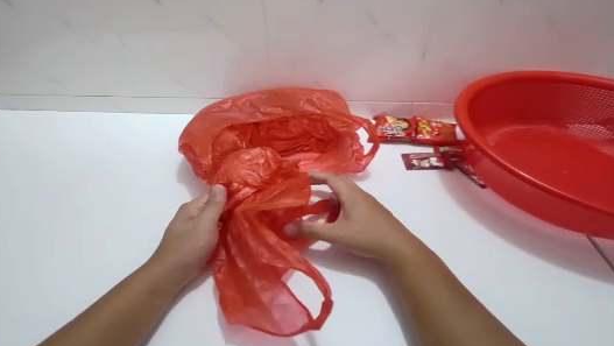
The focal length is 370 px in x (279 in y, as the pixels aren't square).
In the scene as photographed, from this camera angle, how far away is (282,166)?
408mm

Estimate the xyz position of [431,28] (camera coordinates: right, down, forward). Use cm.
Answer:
(19.2, -28.9, 51.8)

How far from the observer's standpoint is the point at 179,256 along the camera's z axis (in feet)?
1.322

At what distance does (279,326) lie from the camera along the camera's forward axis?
36.1 centimetres

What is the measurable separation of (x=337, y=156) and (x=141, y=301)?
346 mm

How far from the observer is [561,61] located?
0.569m

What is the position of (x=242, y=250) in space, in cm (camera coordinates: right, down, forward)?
(-6.5, 9.5, 39.8)

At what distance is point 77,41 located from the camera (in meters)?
0.565

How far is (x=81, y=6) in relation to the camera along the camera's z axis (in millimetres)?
499

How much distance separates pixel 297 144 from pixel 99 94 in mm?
426

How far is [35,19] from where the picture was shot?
0.529 metres

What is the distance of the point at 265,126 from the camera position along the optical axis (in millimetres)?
591

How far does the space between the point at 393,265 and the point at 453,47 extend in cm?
43.0

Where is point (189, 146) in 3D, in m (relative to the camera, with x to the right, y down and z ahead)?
(-0.154, -0.046, 0.480)

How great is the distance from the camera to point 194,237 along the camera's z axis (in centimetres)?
41.4
